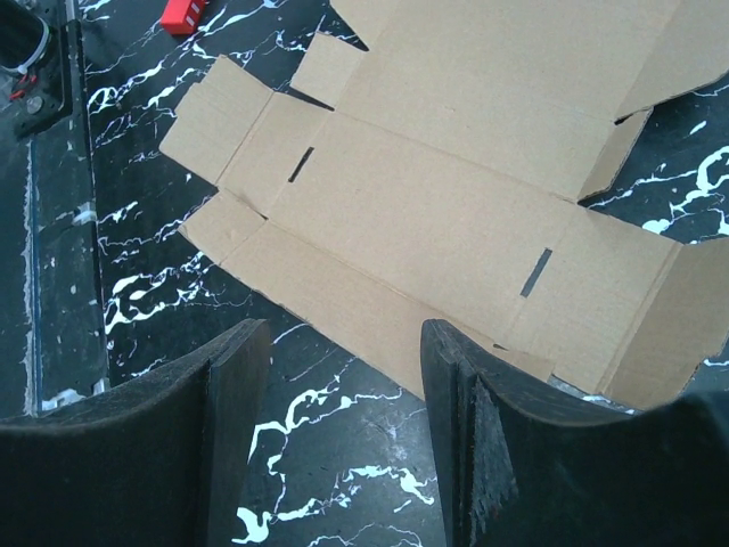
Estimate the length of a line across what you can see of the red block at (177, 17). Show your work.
Real span ≈ 3.4 cm
Opposite edges: (162, 17), (199, 17)
Span in pixels = 199 − 162 = 37 px
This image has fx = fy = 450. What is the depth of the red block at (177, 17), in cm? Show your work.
Distance = focal length × real span / span in pixels = 450 × 3.4 / 37 = 41.4 cm
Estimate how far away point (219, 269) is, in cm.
32.1
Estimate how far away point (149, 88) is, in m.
0.400
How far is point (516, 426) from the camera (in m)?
0.064
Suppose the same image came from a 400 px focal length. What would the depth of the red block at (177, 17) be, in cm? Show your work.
Distance = focal length × real span / span in pixels = 400 × 3.4 / 37 = 36.8 cm
